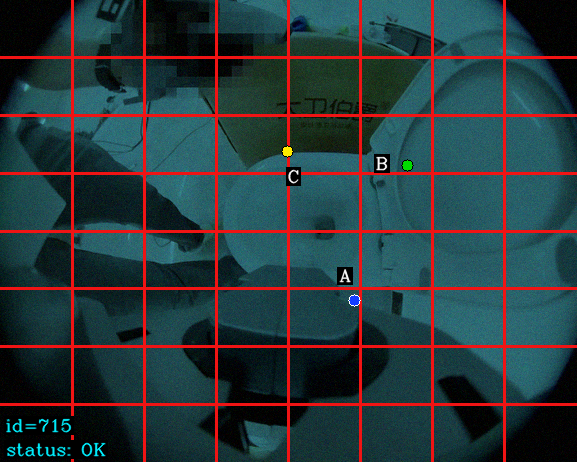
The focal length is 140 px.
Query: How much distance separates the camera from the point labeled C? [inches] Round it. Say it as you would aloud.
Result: Twenty-two inches
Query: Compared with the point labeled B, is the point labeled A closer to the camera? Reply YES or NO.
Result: NO
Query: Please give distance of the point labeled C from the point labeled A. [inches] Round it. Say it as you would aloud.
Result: Thirty-one inches
